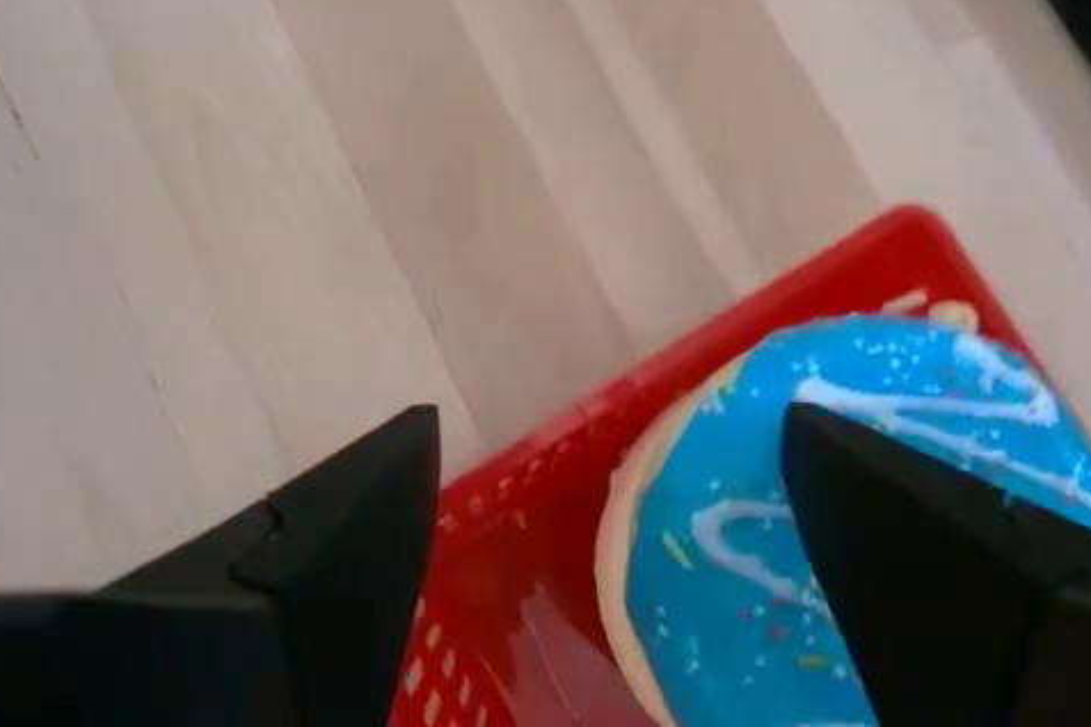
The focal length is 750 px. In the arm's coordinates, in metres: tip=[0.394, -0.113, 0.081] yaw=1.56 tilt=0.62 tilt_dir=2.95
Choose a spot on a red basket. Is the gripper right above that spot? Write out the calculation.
Red basket: pixel (506, 568)
Going straight down, the gripper lands at: (552, 461)
Error right in the image ≈ -0.011 m
Error up in the image ≈ -0.026 m
Image right, in the arm's axes = (cos(yaw), sin(yaw)) = (cos(1.56), sin(1.56)) = (0.011, 1.000)
Image up, in the arm's axes = (-sin(yaw), cos(yaw)) = (-1.000, 0.011)
Move = error right × image right + error up × image up = -0.011 × (0.011, 1.000) + (-0.026) × (-1.000, 0.011) = (0.026, -0.011) m
Target = tip + move = (0.394, -0.113) + (0.026, -0.011) = (0.420, -0.124) m
Distance to move = √(0.026² + (-0.011)²) = 0.028 m
Lined up (within 0.02 m)? 0.028 ≥ 0.02, so no
